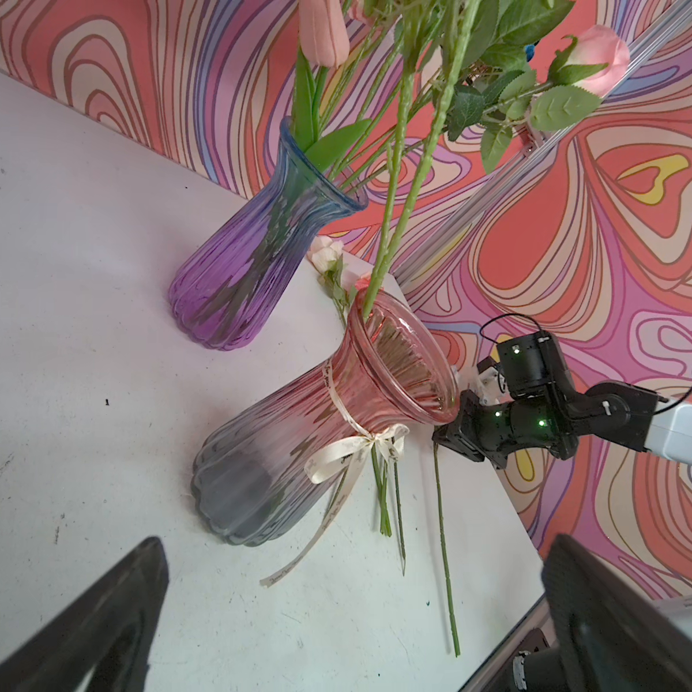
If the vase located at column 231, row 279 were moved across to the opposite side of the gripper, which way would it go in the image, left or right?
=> Right.
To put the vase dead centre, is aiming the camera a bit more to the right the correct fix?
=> No.
